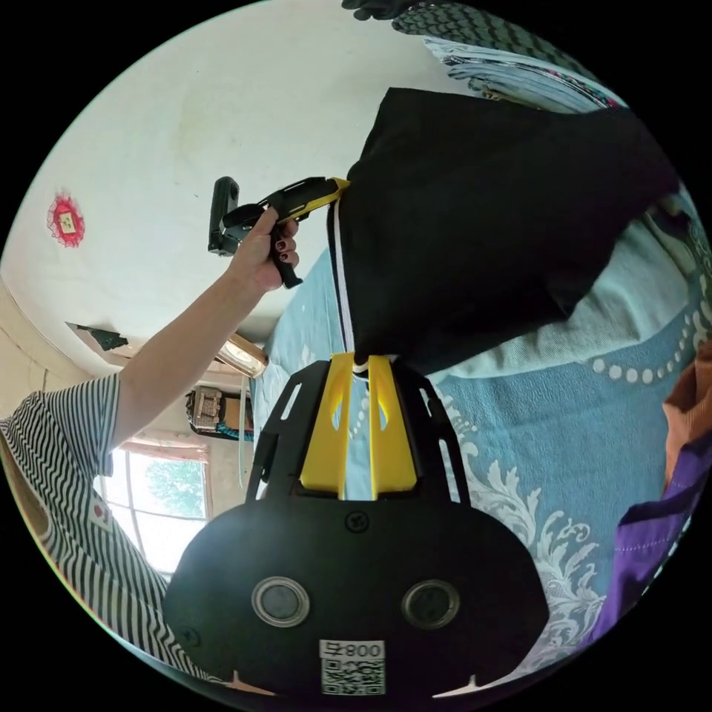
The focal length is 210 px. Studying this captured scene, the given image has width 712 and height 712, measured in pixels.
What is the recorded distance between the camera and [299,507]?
47 millimetres
